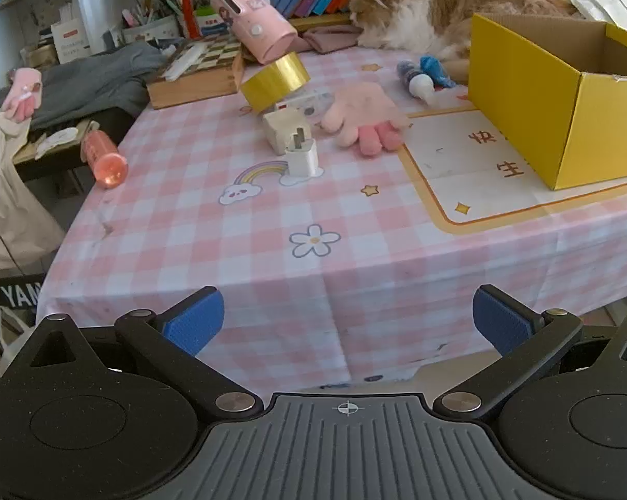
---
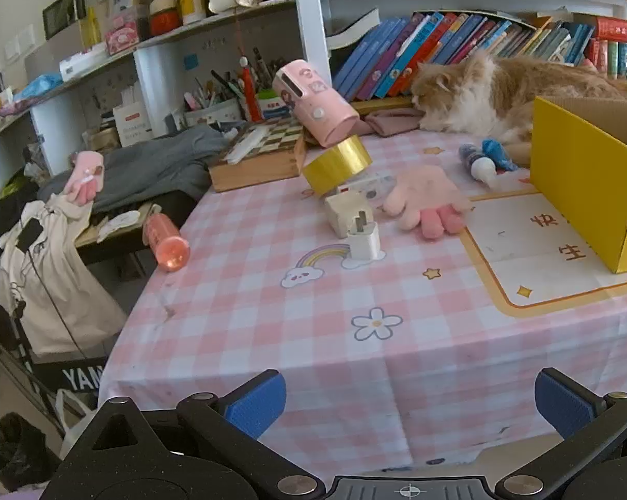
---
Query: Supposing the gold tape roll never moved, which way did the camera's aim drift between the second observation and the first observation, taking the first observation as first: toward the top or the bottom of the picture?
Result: the top
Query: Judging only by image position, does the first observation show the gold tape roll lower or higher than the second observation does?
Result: higher
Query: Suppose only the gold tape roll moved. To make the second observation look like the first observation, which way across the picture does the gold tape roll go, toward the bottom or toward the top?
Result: toward the top
